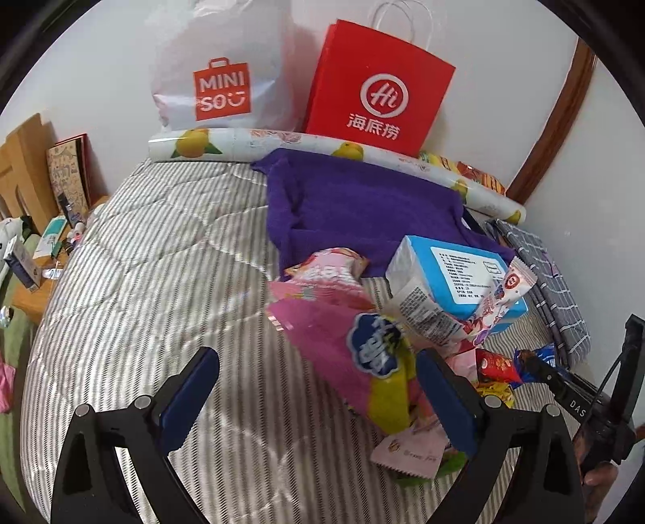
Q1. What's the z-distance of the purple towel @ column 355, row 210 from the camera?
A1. 0.324 m

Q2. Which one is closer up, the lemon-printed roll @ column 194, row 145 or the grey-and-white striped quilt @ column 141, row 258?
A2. The grey-and-white striped quilt

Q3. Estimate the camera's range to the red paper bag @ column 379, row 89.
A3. 0.312 m

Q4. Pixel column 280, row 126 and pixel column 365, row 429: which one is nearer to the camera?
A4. Pixel column 365, row 429

